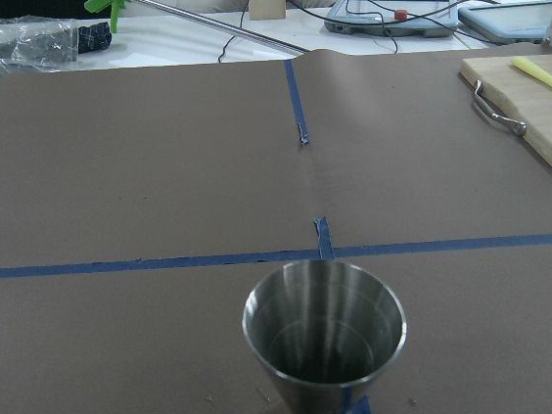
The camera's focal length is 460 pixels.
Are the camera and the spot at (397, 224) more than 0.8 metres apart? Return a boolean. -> false
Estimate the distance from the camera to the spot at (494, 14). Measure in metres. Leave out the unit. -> 1.057
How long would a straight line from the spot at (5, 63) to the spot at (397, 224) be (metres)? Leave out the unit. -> 0.801
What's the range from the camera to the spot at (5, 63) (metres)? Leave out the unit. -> 0.826
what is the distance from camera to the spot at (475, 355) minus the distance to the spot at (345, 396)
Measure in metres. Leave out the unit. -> 0.127
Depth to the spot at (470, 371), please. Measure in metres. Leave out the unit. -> 0.245
